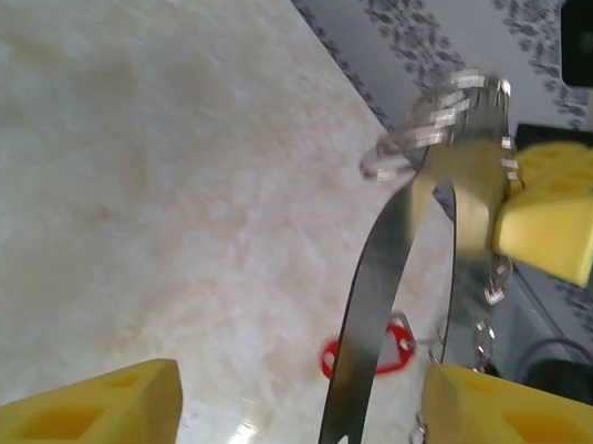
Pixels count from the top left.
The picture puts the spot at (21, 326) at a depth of 9.9 inches.
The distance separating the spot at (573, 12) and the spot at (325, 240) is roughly 11.5 inches.
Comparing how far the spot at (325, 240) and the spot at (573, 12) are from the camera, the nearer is the spot at (573, 12).
